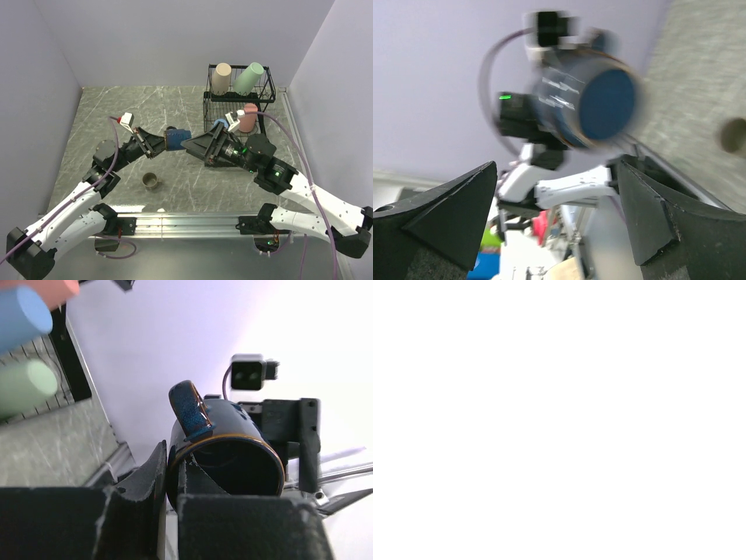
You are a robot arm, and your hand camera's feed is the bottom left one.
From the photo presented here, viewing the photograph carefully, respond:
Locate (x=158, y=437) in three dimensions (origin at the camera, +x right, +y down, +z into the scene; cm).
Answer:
(-9.8, 5.9, 83.6)

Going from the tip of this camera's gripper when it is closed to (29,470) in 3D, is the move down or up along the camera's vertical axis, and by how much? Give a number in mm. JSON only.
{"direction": "down", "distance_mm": 73}

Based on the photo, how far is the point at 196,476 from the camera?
0.091 meters

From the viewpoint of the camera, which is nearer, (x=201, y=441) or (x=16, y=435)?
(x=201, y=441)

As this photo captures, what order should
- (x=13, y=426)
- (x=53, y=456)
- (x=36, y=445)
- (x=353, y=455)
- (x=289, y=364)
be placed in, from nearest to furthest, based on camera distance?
(x=13, y=426) → (x=36, y=445) → (x=53, y=456) → (x=289, y=364) → (x=353, y=455)

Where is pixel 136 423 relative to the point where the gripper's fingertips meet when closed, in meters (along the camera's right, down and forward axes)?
(-0.173, -0.012, 0.675)

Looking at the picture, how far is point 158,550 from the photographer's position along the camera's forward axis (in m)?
0.076

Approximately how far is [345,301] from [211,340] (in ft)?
1.405

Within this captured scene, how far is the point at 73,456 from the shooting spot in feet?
1.776

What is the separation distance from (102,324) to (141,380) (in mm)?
219

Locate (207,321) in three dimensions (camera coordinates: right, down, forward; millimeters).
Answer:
(70, -318, 719)

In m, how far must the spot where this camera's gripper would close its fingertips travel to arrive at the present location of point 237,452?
0.040

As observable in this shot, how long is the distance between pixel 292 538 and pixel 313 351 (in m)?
0.860

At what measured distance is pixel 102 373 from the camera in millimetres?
780

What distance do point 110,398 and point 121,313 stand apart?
279 mm

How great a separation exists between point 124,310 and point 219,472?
72.0cm

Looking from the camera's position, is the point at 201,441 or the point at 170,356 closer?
the point at 201,441

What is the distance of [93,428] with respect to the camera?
65.6 cm

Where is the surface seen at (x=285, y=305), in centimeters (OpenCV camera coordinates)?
(31.3, -36.3, 70.6)

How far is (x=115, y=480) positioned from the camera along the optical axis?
0.690 meters

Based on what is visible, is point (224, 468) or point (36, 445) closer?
point (224, 468)

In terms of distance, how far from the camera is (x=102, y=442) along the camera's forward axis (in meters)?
0.691

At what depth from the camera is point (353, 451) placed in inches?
33.50

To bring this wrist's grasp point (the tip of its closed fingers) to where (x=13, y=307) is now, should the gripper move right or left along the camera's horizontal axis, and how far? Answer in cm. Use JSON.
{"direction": "left", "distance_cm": 21.1}

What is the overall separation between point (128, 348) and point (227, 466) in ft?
2.274

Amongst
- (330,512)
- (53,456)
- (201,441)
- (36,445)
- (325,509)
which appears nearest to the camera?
(201,441)

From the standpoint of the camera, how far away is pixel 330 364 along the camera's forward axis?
29.80 inches
